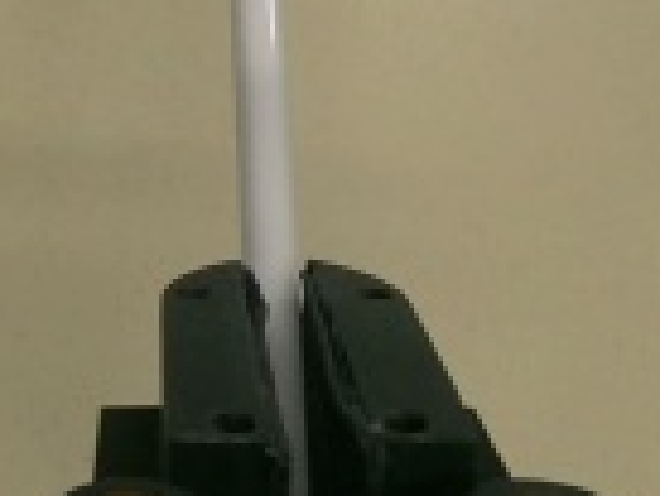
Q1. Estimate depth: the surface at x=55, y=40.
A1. 19.7 centimeters.

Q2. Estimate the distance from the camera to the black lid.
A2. I don't see the black lid anywhere in the frame.

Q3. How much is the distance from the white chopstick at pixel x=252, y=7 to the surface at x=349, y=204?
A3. 7.0 centimeters.

